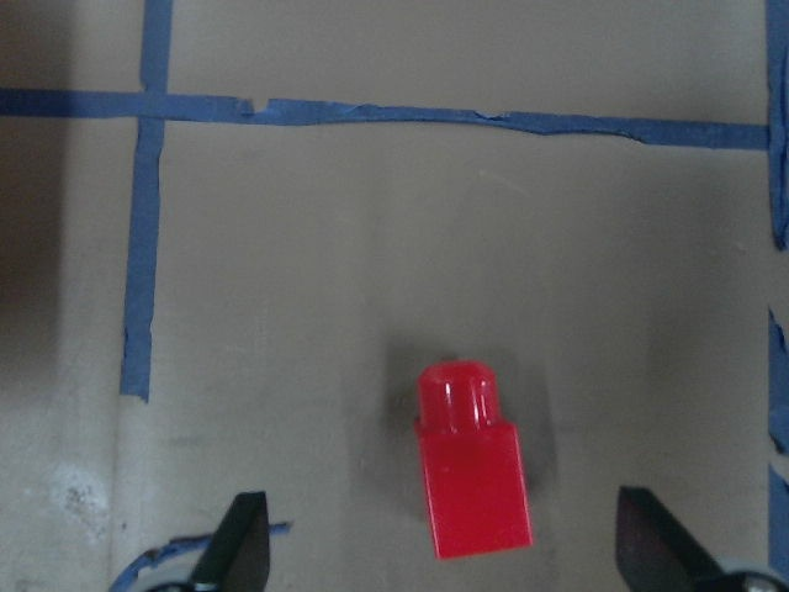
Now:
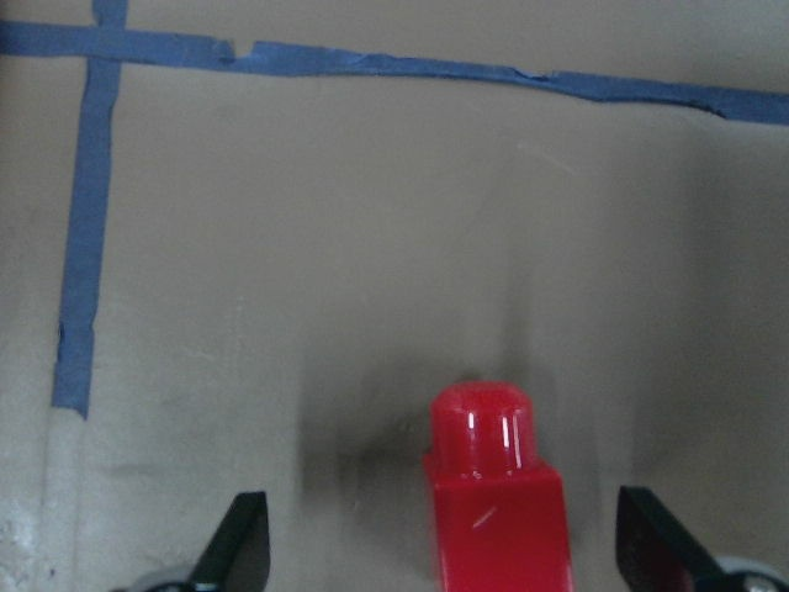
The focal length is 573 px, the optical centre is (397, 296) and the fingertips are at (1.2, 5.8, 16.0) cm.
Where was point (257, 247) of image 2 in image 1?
[277, 262]
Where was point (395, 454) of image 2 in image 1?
[392, 422]
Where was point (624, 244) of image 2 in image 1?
[567, 248]
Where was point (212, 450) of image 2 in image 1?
[247, 424]
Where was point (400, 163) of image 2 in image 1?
[386, 191]
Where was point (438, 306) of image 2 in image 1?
[421, 303]
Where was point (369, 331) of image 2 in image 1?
[368, 324]
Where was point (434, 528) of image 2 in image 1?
[422, 476]
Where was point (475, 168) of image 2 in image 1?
[446, 192]
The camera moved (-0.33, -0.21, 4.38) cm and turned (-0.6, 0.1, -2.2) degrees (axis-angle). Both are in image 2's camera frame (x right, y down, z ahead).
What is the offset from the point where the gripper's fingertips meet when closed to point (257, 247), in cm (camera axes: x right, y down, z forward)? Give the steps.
In image 1: (277, 262)
Lens distortion: small, but there's too little parallax to triangulate reliably
Depth by eye: about 16.6 cm
Right of the camera = (x - centre x) * depth / focal length = (257 - 397) * 16.6 / 573 = -4.1 cm
Down from the camera = (y - centre y) * depth / focal length = (247 - 296) * 16.6 / 573 = -1.4 cm
Offset = (right, down, depth) - fingertips = (-4.1, -1.4, 16.6) - (1.2, 5.8, 16.0) = (-5.3, -7.2, 0.6) cm
Between the fingers? no
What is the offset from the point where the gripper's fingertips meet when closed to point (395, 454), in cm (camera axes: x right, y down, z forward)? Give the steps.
In image 1: (392, 422)
Lens distortion: small
Without the rotation = (392, 422) rotated by (0.6, -0.1, 2.2) degrees = (386, 415)
Shift in y = 415 - 454 = -39 px
Pixels from centre = 415 - 296 = 119 px
Depth = (focal length * move down - pixels from centre * move ahead) / shift = (573 * (-0.21) - 119 * 4.38) / (-39) = (-120.33 - 521.22) / (-39) = -641.55 / (-39) = 16.4 cm
Right of the camera = (x - centre x) * depth / focal length = (395 - 397) * 16.4 / 573 = -0.1 cm
Down from the camera = (y - centre y) * depth / focal length = (454 - 296) * 16.4 / 573 = 4.5 cm
Offset = (right, down, depth) - fingertips = (-0.1, 4.5, 16.4) - (1.2, 5.8, 16.0) = (-1.3, -1.3, 0.4) cm
Between the fingers? maybe
